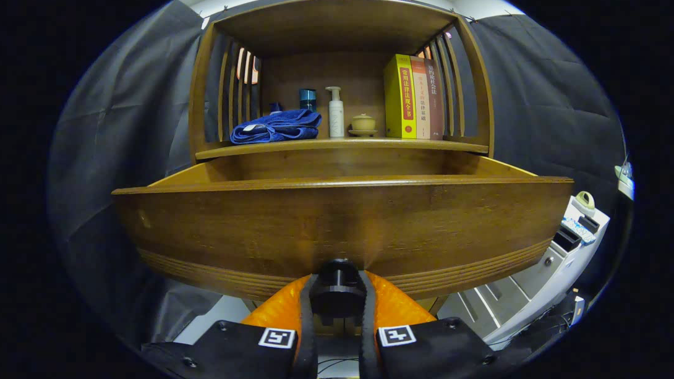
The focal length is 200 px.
**Question:** Does the wooden drawer @ (340,226) or the small tan lidded pot @ (363,123) sit farther from the camera?
**Answer:** It's the small tan lidded pot.

**Question:** Measure how far the countertop @ (345,144) and the small tan lidded pot @ (363,123) are from each other.
**Answer:** roughly 0.314 m

**Question:** Find the distance between the white pump bottle @ (336,112) and the camera.
**Answer:** Somewhere near 0.615 m.

**Question:** Give the 3D distance separating the dark blue jar @ (307,99) and the folded blue towel @ (276,126).
**Answer:** The distance is about 0.262 m.

**Question:** In this picture, how far from the camera is the countertop @ (345,144)?
**Answer:** Estimated at 0.309 m.

**Question:** Tell me which of point (313,246) and the folded blue towel @ (276,126) is more distant from the lens.
**Answer:** The folded blue towel @ (276,126) is further.

**Question:** is the dark blue jar @ (307,99) behind point (218,156) depth-wise
Reply YES or NO.
**Answer:** YES

**Question:** What's the depth to point (504,251)?
**Answer:** Maybe 0.149 m.

